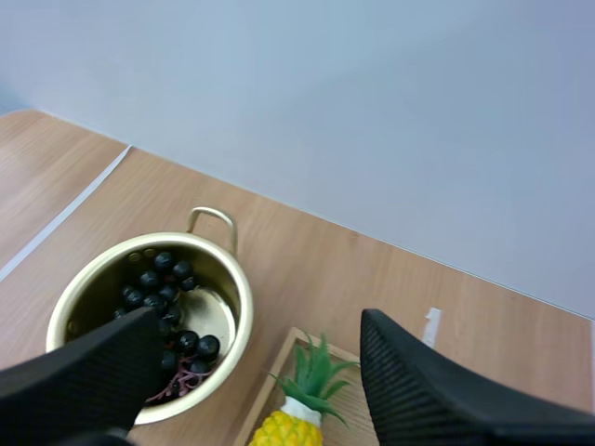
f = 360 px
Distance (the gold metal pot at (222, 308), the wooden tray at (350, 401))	14.3 centimetres
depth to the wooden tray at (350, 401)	31.7 centimetres
